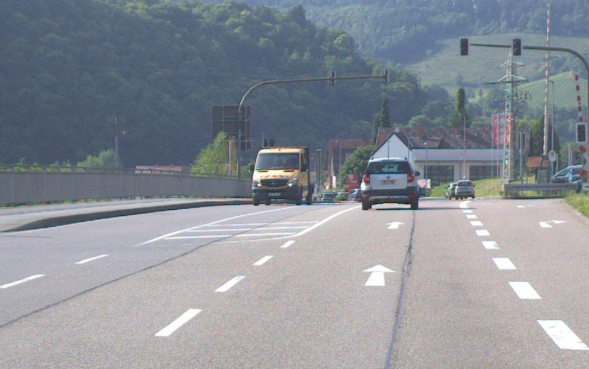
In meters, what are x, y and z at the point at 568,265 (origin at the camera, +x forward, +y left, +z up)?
(27.04, -3.60, -1.06)

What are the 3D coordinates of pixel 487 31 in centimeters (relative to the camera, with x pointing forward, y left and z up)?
(7887, -740, 582)

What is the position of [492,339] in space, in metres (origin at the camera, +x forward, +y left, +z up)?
(16.90, -1.63, -1.26)

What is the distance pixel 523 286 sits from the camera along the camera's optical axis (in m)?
23.2

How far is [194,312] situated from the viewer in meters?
19.0

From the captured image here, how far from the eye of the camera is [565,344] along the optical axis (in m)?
16.5

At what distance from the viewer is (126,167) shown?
247 feet

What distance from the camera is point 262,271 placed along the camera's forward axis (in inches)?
986

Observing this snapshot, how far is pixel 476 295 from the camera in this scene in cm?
2172

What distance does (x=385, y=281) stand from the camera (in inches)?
937

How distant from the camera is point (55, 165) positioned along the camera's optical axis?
62.2 metres

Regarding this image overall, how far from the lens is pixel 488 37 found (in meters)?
78.9
